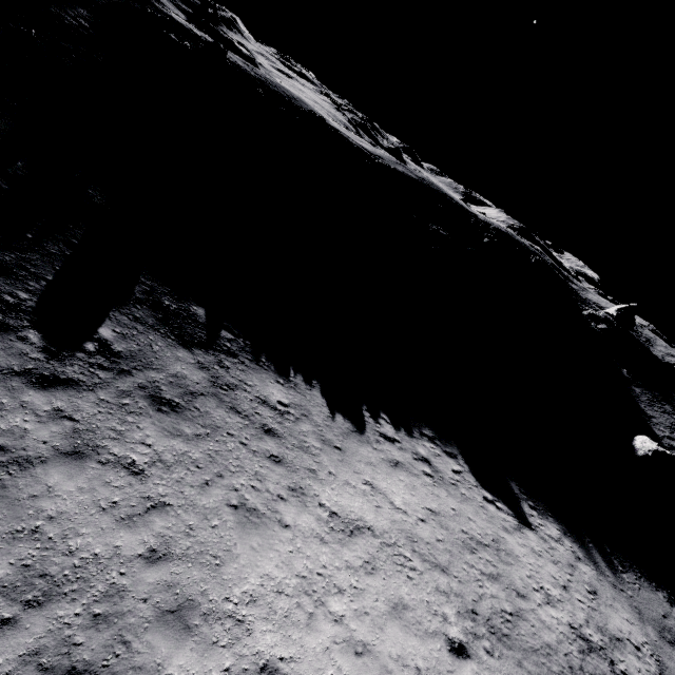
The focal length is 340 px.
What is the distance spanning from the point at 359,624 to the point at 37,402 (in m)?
9.65

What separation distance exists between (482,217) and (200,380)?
43.6m

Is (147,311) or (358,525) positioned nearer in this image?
(358,525)

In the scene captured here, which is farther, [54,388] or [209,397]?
[209,397]

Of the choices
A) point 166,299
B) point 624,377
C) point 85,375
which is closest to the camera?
point 85,375

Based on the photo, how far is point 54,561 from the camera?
6422 mm

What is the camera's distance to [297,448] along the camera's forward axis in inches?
456

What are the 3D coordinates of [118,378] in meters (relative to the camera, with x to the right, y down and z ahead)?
(-6.33, 1.17, 9.77)

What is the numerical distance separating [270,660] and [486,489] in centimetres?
1249

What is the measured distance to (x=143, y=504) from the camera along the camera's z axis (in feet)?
25.9

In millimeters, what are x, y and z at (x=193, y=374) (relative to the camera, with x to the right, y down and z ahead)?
(-4815, 1252, 11289)

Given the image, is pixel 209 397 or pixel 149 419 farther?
pixel 209 397

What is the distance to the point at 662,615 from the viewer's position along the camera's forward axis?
56.3 ft

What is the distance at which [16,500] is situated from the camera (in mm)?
6730

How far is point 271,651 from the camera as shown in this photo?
7.21 m

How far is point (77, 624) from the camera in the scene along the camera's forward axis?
6.04m

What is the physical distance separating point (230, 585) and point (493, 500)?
1282 centimetres

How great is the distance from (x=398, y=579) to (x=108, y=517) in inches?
315

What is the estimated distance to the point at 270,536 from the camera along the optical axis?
29.6 ft

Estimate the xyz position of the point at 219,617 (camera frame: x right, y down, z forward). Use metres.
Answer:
(-2.51, 5.98, 7.21)

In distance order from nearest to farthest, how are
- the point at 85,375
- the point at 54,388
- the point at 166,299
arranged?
the point at 54,388
the point at 85,375
the point at 166,299

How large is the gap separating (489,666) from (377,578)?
3.98 metres

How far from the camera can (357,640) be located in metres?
8.20
